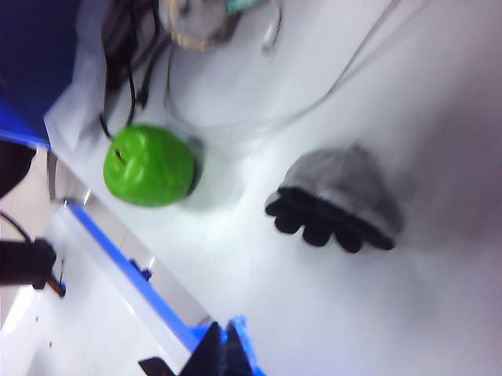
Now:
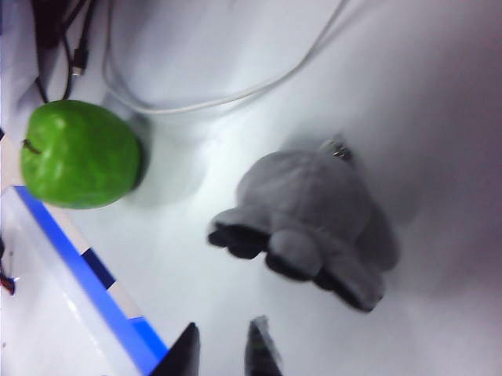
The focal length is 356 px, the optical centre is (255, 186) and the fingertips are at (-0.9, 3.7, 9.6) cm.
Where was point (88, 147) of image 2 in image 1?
[163, 156]
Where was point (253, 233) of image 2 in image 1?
[305, 195]
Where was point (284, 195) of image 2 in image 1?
[323, 173]
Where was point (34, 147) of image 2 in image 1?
[121, 157]
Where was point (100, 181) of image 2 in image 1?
[170, 183]
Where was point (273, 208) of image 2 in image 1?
[316, 181]
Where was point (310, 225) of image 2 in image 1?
[343, 190]
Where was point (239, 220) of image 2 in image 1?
[295, 186]
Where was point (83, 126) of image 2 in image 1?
[160, 141]
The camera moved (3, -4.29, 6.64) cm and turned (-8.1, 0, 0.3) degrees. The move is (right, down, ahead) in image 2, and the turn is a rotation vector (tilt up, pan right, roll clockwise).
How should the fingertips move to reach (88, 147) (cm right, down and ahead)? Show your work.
Same point in image 1: (163, 156)
Lens distortion: small
With the camera's turn undone = (163, 156) rotated by (8.1, 0, -0.3) degrees = (161, 105)
Disparity in x = 161 - 88 = 73 px
Pixels from centre = 161 - 255 = -94 px
Depth = (focal length * move right - pixels from centre * move ahead) / disparity = (356 * 3 - (-94) * 6.64) / 73 = (1068 - (-624.16)) / 73 = 1692.16 / 73 = 23.2 cm
Right of the camera = (x - centre x) * depth / focal length = (88 - 255) * 23.2 / 356 = -10.9 cm
Down from the camera = (y - centre y) * depth / focal length = (147 - 186) * 23.2 / 356 = -2.5 cm
From the fingertips = (right, down, depth) - fingertips = (-10.9, -2.5, 23.2) - (-0.9, 3.7, 9.6) = (-10.0, -6.2, 13.6) cm
Between the fingers? no
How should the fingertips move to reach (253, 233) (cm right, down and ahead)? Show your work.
Same point in image 1: (305, 195)
Lens distortion: small
With the camera's turn undone = (305, 195) rotated by (8.1, 0, -0.3) degrees = (305, 144)
Disparity in y = 144 - 233 = -89 px
Pixels from centre = 144 - 186 = -42 px
Depth = (focal length * move down - pixels from centre * move ahead) / disparity = (356 * (-4.29) - (-42) * 6.64) / (-89) = (-1527.24 - (-278.88)) / (-89) = -1248.36 / (-89) = 14.0 cm
Right of the camera = (x - centre x) * depth / focal length = (253 - 255) * 14.0 / 356 = -0.1 cm
Down from the camera = (y - centre y) * depth / focal length = (233 - 186) * 14.0 / 356 = 1.8 cm
From the fingertips = (right, down, depth) - fingertips = (-0.1, 1.8, 14.0) - (-0.9, 3.7, 9.6) = (0.8, -1.9, 4.4) cm
Between the fingers? no
